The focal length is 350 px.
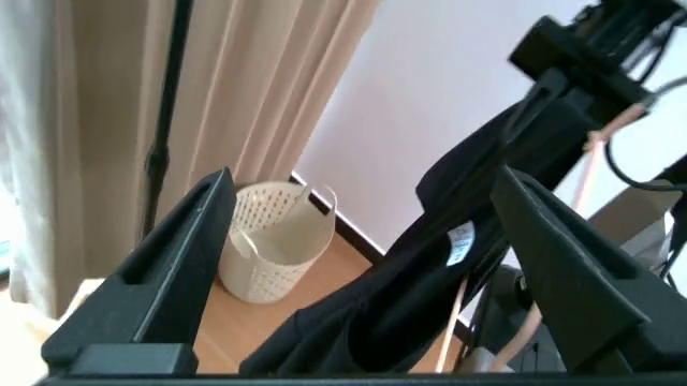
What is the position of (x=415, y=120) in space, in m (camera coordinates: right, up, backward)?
(0.321, 0.315, -1.486)

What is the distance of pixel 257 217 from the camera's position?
144.3 cm

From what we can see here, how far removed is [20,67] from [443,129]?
1300 millimetres

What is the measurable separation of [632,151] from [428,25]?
2.705 feet

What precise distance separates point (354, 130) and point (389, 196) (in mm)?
357

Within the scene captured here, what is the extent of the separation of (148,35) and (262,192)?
76.0 centimetres

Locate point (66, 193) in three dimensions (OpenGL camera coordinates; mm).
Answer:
(-588, 2, -739)

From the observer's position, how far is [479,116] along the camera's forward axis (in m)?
1.357

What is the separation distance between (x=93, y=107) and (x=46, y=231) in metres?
0.291

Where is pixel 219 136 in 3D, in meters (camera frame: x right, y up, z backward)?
(-0.352, 0.168, -1.012)

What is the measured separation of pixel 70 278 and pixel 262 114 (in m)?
0.707

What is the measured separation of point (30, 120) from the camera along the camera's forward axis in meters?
0.567

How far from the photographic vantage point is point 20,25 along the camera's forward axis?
0.496 m

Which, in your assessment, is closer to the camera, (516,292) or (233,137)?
(516,292)

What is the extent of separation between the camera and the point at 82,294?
3.489 feet

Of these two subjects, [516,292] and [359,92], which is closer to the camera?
[516,292]

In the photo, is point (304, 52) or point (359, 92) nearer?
point (304, 52)

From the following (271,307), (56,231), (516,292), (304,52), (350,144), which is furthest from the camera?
(350,144)

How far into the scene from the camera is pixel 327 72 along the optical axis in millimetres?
1165

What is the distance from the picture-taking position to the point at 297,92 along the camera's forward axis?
1.124 m

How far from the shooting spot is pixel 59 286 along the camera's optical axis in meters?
0.909

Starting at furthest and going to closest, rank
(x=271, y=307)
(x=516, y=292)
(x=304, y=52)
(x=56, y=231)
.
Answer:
1. (x=271, y=307)
2. (x=304, y=52)
3. (x=56, y=231)
4. (x=516, y=292)

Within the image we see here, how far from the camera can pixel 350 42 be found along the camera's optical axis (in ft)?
3.707
